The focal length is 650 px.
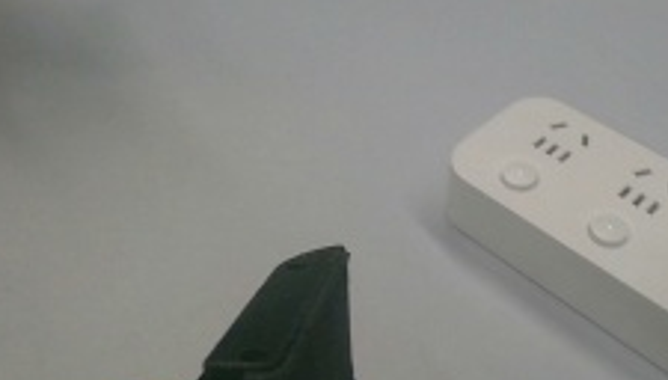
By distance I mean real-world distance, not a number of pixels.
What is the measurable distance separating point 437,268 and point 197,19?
0.23 m

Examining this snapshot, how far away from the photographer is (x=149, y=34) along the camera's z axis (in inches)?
15.73

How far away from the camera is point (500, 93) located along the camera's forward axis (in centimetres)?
33.7

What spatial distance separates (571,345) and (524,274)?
0.04 meters

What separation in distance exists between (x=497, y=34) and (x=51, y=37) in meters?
0.25

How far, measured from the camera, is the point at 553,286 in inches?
9.37

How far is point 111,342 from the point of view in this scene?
25.1 cm

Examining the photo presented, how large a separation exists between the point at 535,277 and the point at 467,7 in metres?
0.21

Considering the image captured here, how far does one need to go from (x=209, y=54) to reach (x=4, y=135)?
0.11m

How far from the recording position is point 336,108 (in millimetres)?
338

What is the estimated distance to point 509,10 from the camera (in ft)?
1.29

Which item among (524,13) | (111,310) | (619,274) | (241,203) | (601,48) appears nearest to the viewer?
(619,274)

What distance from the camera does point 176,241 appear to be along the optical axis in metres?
0.28

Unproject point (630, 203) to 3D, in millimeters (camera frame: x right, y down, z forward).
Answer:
(113, 4, 232)

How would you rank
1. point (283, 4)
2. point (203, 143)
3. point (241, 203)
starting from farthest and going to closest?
point (283, 4) > point (203, 143) > point (241, 203)

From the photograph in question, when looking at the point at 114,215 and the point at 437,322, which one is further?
the point at 114,215

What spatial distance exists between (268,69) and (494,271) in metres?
0.18

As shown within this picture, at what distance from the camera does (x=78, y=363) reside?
24.6cm

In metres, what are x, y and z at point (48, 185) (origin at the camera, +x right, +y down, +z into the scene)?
(-0.125, -0.001, 0.316)

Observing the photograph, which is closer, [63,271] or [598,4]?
[63,271]

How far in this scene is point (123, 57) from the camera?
385 mm

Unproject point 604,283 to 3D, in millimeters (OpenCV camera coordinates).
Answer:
(96, 33, 216)
